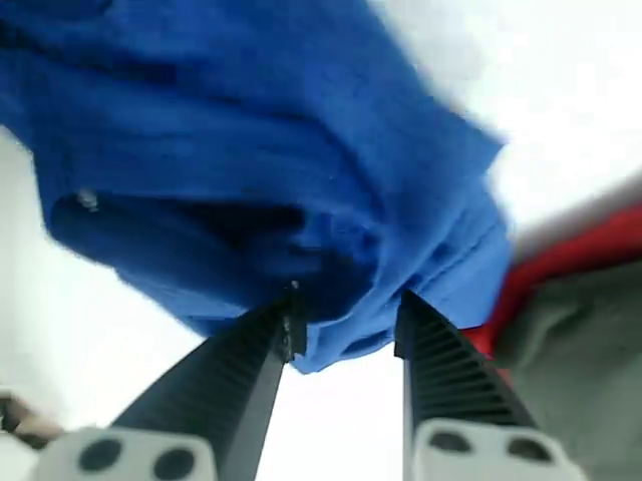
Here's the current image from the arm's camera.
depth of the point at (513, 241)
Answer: around 15.9cm
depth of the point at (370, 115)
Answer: around 12.7cm
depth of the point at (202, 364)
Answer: around 9.8cm
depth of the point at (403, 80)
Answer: around 12.4cm
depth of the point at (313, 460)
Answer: around 23.3cm
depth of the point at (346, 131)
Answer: around 12.9cm
